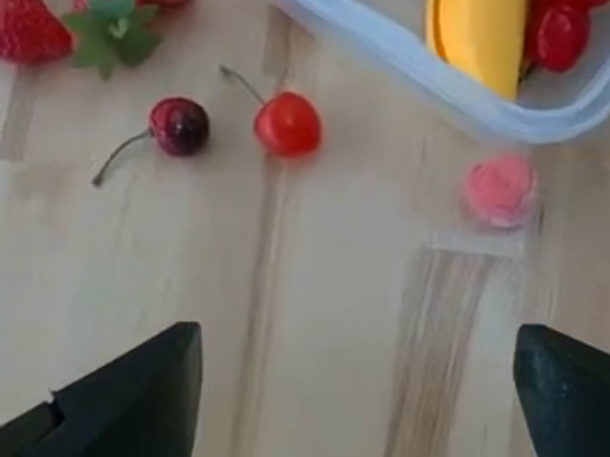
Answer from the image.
Does the point at (x=262, y=192) lie beyond 0.11 m of the camera? True or false? True.
What is the depth value of the point at (x=365, y=411)? Use m. 0.229
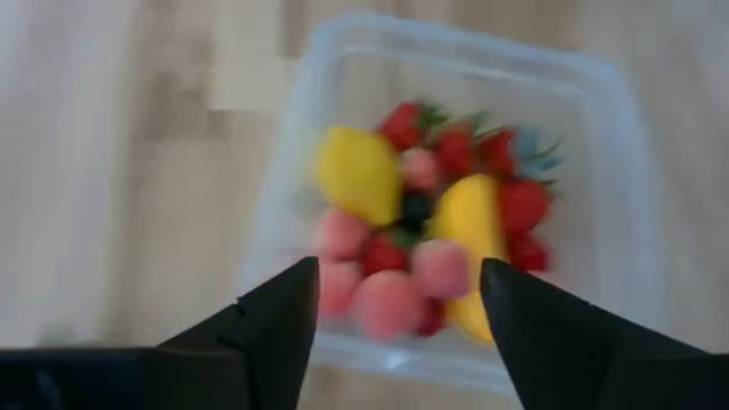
Does the point at (x=599, y=85) lie beyond 0.7 m of the camera? True or false? False.
What is the depth value of the point at (x=48, y=292)? Use m. 0.193
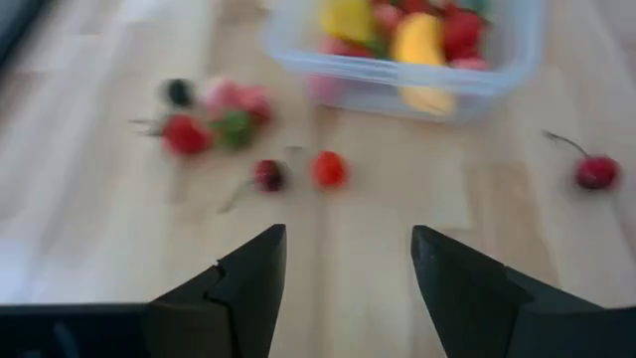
Does the point at (x=420, y=278) lie beyond 0.044 m of the camera? True or false? True.
What is the depth value of the point at (x=502, y=215)? Use m. 0.209
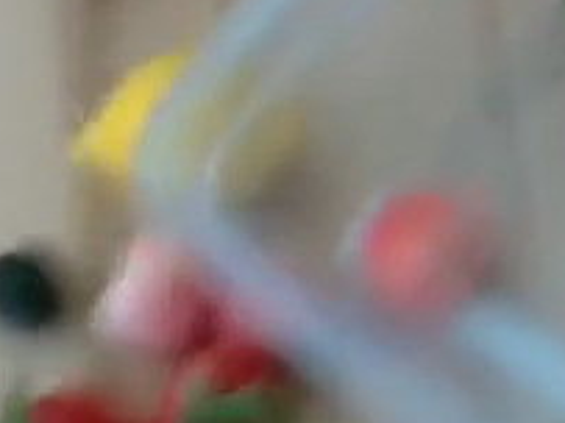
Does the point at (x=70, y=79) lie beyond 0.1 m of the camera? True or false? True.
What is the depth value of the point at (x=544, y=393)? Use m. 0.224
